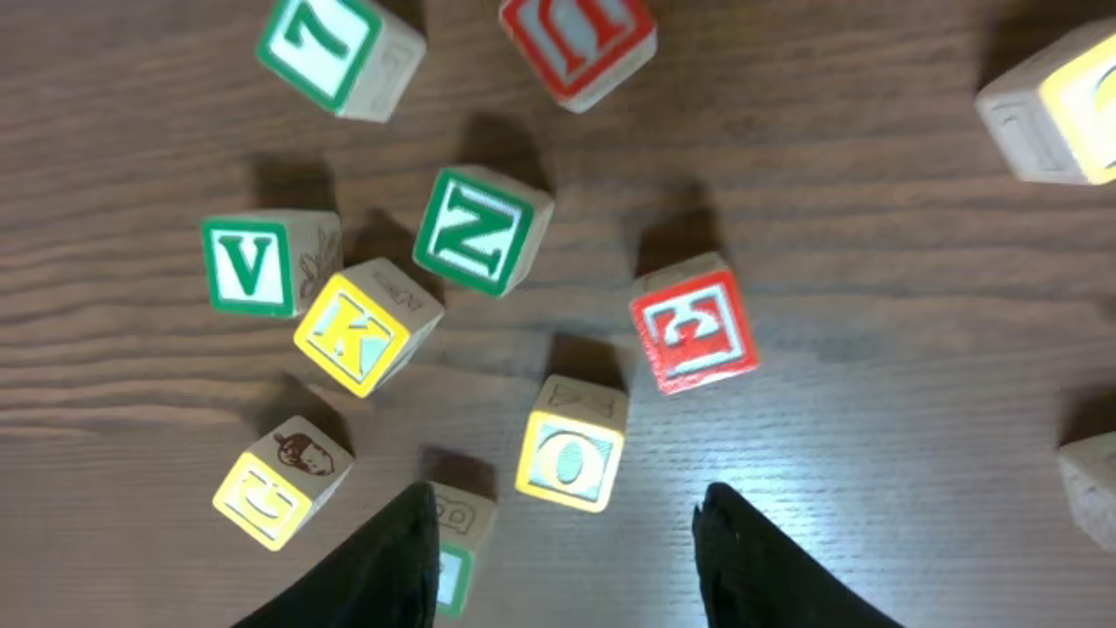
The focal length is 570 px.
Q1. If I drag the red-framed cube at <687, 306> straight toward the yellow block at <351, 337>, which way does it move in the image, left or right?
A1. Left

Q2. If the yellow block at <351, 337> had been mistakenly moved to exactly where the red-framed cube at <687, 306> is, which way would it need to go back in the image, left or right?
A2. Left

